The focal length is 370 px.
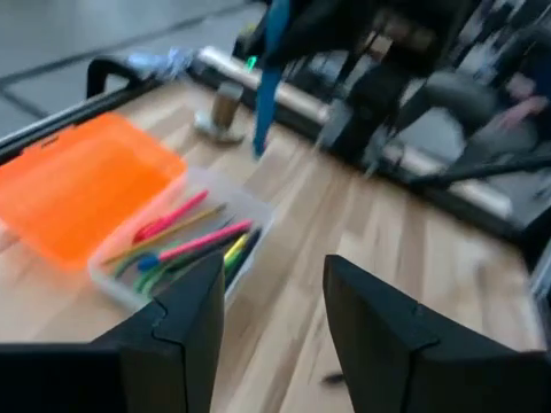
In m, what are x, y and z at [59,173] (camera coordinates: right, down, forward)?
(-0.257, -0.039, 0.420)

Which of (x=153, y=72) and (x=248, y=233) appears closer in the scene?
(x=248, y=233)

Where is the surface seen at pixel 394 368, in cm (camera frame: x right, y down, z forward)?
(2.1, 2.9, 6.8)

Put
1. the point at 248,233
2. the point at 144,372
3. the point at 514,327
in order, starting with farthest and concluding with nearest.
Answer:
the point at 514,327, the point at 248,233, the point at 144,372

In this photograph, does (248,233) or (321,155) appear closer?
(248,233)

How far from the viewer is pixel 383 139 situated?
0.728m

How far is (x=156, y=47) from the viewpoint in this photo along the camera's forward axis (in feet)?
9.139

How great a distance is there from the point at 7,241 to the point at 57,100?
1.896 meters

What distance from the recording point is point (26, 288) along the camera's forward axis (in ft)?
1.084

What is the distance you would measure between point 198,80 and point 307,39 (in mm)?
535

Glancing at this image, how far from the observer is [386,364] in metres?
0.071

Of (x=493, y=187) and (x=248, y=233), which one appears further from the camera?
(x=493, y=187)

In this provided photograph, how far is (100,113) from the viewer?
1.802 feet

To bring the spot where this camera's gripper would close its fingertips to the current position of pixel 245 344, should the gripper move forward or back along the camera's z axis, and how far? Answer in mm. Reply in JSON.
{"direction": "forward", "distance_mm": 267}

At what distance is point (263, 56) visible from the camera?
259 millimetres

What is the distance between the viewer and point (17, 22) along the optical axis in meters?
2.338

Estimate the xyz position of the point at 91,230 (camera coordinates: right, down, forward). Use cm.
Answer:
(-20.4, 2.6, 39.4)

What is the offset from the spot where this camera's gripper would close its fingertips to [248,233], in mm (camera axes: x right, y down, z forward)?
(-37, 14, 363)

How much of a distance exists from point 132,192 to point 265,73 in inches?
10.80

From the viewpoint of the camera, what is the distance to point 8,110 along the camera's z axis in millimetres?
1703

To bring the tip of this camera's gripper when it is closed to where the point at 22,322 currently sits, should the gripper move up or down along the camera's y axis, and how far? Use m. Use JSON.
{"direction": "down", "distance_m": 0.083}

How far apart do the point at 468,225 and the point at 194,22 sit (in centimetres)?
345.1

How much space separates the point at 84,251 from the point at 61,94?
77.66 inches

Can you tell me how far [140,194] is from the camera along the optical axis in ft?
1.515

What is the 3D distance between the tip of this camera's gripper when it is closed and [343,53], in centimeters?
22.8

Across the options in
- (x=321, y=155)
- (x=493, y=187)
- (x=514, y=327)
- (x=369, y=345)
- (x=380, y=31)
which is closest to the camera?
(x=369, y=345)

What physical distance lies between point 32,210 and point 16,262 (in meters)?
0.059
